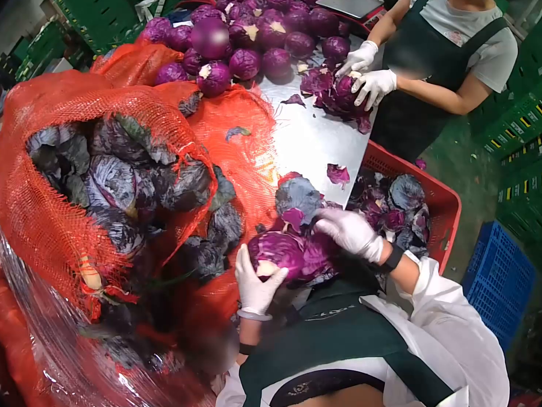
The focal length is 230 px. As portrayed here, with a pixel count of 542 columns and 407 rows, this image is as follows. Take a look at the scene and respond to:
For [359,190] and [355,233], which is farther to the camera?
[359,190]

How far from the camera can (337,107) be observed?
0.59 metres

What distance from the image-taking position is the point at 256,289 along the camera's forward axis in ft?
1.38

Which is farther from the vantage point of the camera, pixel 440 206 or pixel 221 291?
pixel 440 206

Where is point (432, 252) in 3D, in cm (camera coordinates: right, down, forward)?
(69.9, 21.7, 78.0)

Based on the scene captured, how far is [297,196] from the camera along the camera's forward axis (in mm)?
573

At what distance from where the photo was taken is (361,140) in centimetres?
61.2

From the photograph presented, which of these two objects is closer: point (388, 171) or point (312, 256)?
point (312, 256)

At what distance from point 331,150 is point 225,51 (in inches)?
18.20

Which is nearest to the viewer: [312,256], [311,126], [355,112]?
[312,256]

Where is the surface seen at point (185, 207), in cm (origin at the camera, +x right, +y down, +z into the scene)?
(-16.5, 0.8, 41.6)

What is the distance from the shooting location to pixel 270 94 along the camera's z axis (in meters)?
0.67

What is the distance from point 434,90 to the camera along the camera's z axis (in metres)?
0.44

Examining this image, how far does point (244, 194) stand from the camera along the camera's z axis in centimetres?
59.3

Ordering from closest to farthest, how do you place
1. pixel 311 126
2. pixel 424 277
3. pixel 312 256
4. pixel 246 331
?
1. pixel 424 277
2. pixel 246 331
3. pixel 312 256
4. pixel 311 126

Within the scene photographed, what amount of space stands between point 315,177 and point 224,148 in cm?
27.6

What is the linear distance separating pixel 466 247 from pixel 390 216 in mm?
1025

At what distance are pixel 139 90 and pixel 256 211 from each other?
0.40m

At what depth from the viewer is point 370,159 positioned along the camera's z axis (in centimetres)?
97.6

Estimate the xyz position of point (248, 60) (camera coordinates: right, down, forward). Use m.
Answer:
(-0.078, -0.451, 0.607)

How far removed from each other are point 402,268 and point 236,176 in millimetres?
462

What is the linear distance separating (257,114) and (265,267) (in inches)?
17.92

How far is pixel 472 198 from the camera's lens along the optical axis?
1250 mm
